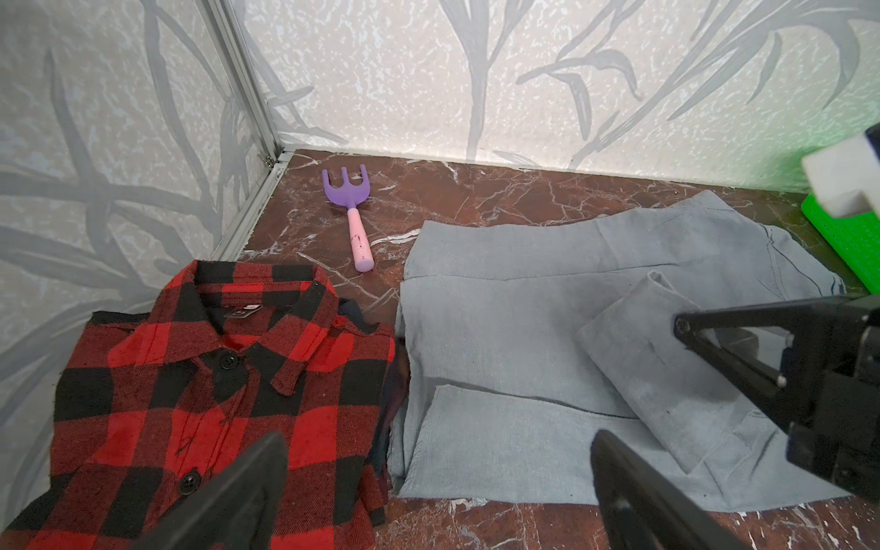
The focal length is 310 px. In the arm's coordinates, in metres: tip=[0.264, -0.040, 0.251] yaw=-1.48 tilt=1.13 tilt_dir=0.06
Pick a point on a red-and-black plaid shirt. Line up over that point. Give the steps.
Red-and-black plaid shirt: at (190, 381)
Where the gripper would land: (416, 506)
Error right in the image ≈ -0.189 m
Error up in the image ≈ 0.074 m
Image right, in the arm's axes = (cos(yaw), sin(yaw)) = (cos(-1.48), sin(-1.48)) = (0.091, -0.996)
Image up, in the arm's axes = (-sin(yaw), cos(yaw)) = (0.996, 0.091)
Move = error right × image right + error up × image up = -0.189 × (0.091, -0.996) + 0.074 × (0.996, 0.091) = (0.057, 0.195) m
Goal = tip + move = (0.264, -0.040) + (0.057, 0.195) = (0.321, 0.155) m
Distance to move = √(0.057² + 0.195²) = 0.203 m
Lined up already (within 0.02 m)? 0.203 ≥ 0.02, so no
